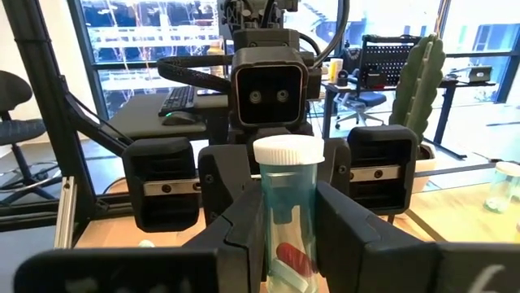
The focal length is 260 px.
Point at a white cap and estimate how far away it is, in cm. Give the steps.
Pixel: (288, 150)
Opposite edges: (254, 151), (323, 148)
Apparent size = √((323 - 254)² + (151 - 148)²) = 69 px
Actual size ≈ 2.5 cm
Distance = focal length × actual size / apparent size = 260 × 2.5 / 69 = 9.4 cm
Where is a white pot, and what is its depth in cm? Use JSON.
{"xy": [425, 165], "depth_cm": 48.9}
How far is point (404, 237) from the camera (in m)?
0.06
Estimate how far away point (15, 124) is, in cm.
192.6
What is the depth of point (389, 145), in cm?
18.4
